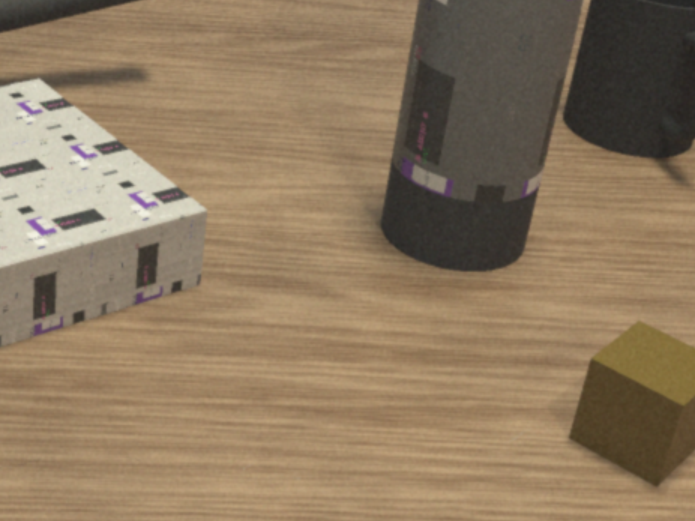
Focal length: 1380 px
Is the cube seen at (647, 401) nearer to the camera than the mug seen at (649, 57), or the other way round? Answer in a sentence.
I'd say the cube.
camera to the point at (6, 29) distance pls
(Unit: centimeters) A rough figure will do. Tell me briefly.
Estimated at 77 centimeters.
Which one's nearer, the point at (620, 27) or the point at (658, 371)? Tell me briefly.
The point at (658, 371), it seems.
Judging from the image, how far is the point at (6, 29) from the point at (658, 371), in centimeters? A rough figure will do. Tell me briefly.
Somewhere around 42 centimeters.
